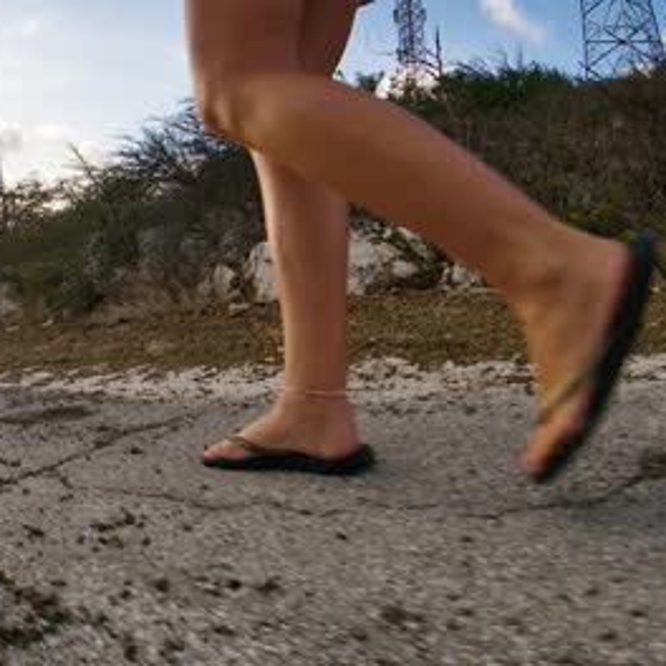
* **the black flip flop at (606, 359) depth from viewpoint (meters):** 1.20
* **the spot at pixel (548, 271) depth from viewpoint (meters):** 1.26
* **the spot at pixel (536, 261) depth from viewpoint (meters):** 1.26
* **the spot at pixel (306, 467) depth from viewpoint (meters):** 1.61
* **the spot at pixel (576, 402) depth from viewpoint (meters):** 1.20
